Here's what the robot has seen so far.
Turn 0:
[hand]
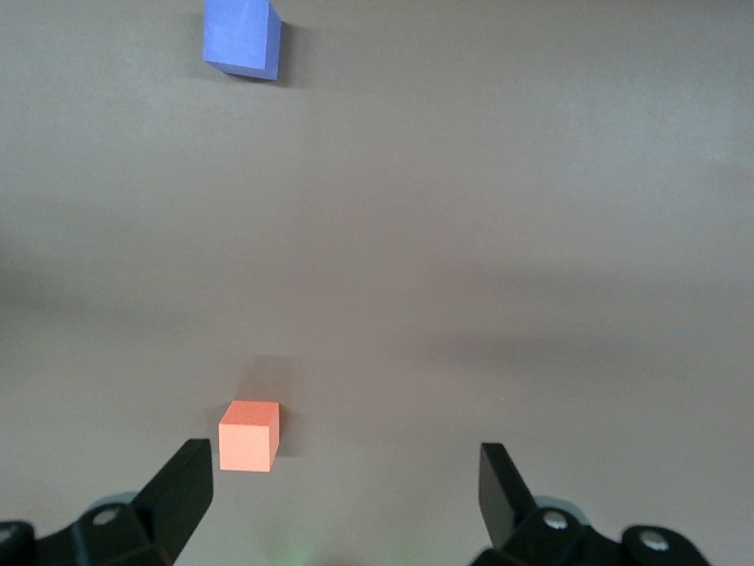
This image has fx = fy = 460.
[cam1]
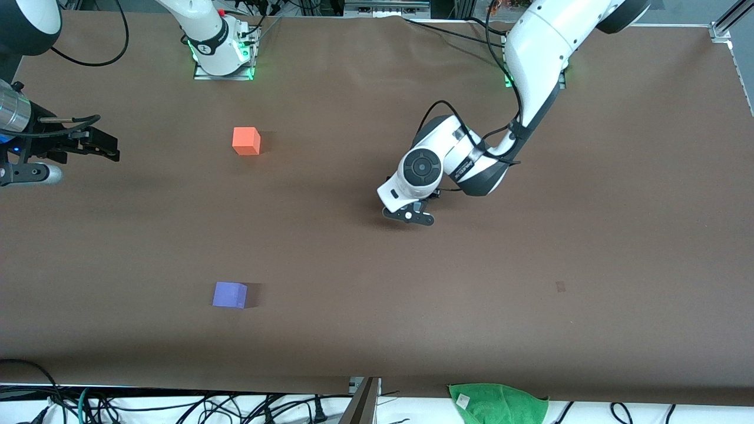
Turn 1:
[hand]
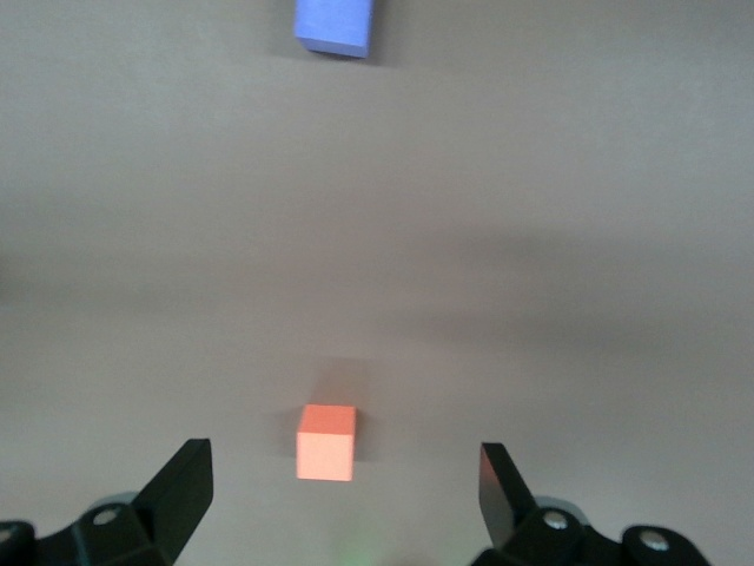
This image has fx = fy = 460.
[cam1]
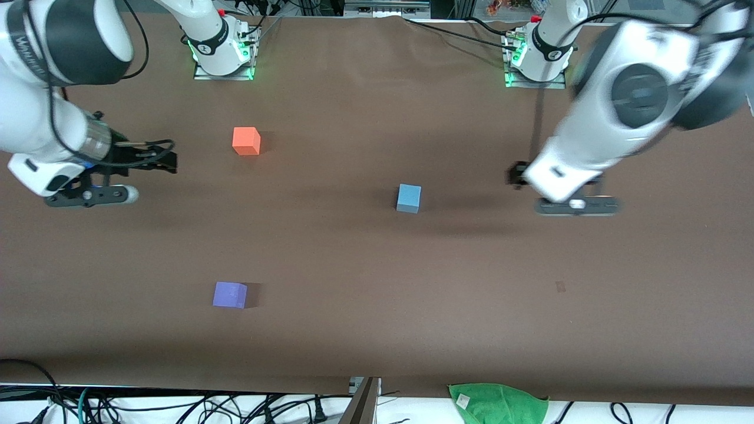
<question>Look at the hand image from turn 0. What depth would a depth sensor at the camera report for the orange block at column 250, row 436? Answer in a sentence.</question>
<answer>The camera's distance to the orange block at column 250, row 436 comes out to 542 millimetres.</answer>
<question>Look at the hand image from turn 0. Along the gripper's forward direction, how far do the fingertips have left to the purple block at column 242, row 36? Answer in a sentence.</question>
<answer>The forward offset of the purple block at column 242, row 36 from the gripper's fingertips along the tool axis is 298 millimetres.</answer>
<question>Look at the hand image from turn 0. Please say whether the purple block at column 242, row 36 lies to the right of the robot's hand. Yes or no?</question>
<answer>no</answer>
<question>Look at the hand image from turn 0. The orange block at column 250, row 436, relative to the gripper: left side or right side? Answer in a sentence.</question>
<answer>With the gripper as reference, the orange block at column 250, row 436 sits to the left.</answer>
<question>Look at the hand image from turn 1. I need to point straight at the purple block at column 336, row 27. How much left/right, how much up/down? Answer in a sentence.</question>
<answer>You point straight at the purple block at column 336, row 27 after moving 23 millimetres left and 248 millimetres up.</answer>
